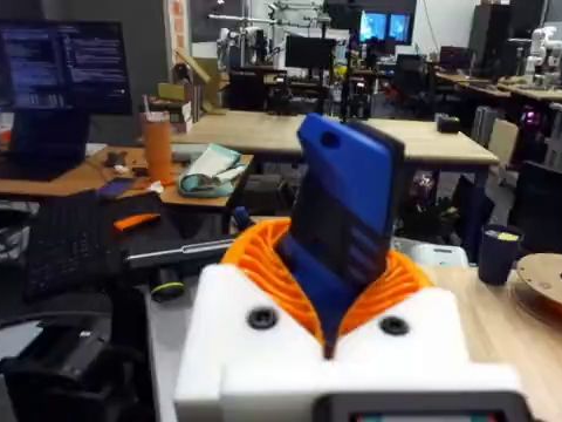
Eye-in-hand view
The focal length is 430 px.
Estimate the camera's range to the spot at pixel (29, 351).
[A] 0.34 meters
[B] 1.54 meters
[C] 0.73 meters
A
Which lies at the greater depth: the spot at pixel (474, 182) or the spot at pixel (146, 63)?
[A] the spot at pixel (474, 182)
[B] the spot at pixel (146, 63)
B
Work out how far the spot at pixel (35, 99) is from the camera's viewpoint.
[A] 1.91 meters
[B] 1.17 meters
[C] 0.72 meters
A
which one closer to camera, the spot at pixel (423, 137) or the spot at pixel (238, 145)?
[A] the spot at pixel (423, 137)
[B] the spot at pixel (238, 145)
B
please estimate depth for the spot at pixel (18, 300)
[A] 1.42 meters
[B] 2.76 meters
A
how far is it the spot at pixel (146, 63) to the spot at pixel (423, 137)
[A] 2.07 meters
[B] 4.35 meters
A
